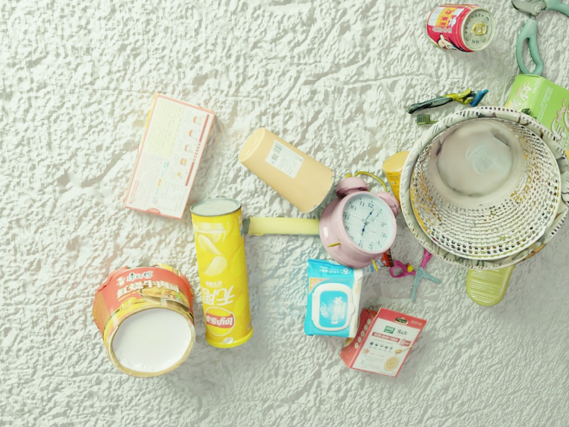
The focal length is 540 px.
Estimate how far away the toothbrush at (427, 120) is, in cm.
88.2
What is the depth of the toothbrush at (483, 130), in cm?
89.8
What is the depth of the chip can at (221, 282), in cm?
79.1
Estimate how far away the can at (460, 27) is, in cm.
81.0
